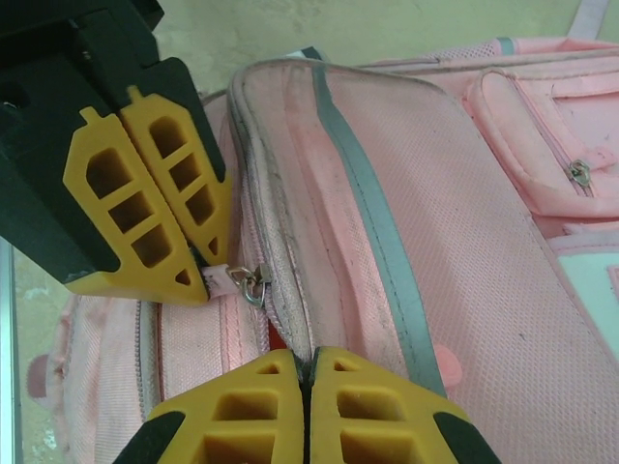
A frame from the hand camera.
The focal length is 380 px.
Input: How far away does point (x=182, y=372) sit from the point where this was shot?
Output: 11.1cm
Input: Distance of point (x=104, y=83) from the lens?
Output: 9.0cm
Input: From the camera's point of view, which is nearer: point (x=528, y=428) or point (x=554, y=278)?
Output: point (x=528, y=428)
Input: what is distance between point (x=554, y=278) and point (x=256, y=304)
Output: 12.0cm
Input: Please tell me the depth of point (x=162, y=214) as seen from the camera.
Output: 9.9cm
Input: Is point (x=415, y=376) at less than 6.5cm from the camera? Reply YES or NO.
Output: NO
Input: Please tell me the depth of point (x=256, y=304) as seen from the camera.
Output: 10.8cm
